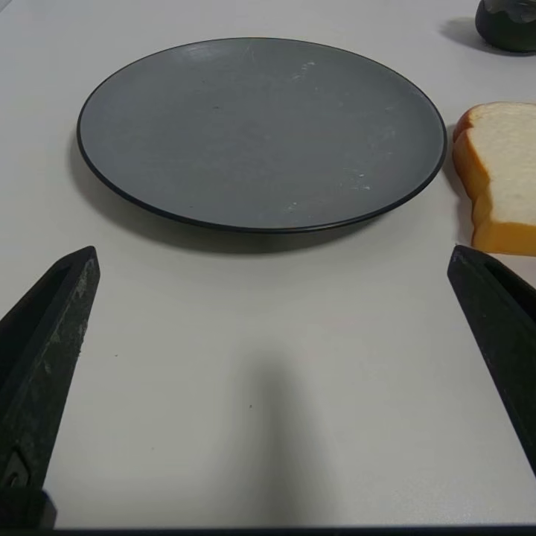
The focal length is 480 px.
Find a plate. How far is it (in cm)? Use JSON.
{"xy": [257, 135], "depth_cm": 31.4}
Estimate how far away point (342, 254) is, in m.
0.253
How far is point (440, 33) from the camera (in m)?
0.449
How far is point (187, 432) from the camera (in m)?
0.188
